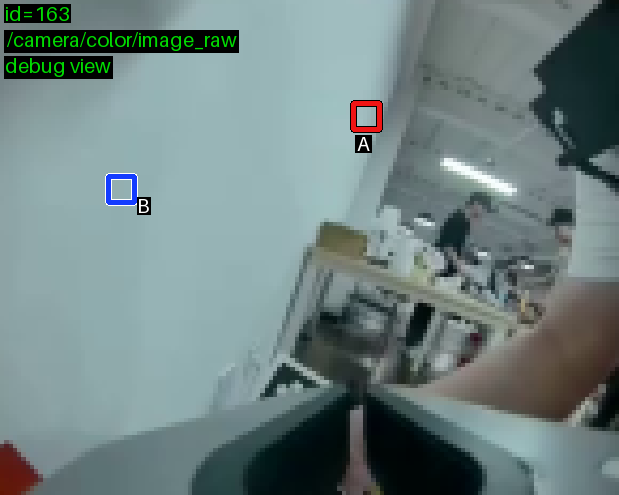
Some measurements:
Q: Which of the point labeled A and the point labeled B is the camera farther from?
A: The point labeled A is the more distant one.
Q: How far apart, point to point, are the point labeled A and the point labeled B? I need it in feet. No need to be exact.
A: Roughly 4 ft.
